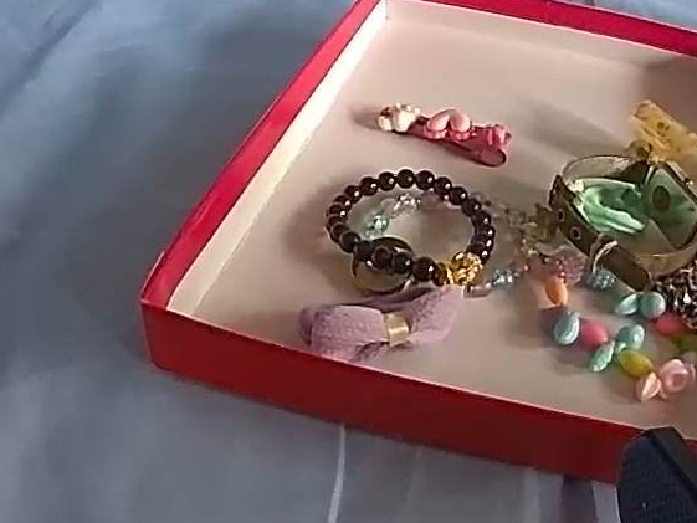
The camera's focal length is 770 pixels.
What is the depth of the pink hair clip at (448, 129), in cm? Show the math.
True size ~ 6.0 cm
Endpoints: (383, 107), (508, 150)
Size in pixels = sqrt((508 - 383)**2 + (150 - 107)**2) = 132 px
Distance = focal length * true size / size in pixels = 770 * 6.0 / 132 = 35.0 cm
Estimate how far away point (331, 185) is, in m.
0.310
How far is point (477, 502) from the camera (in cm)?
19.8
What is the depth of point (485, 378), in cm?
23.0
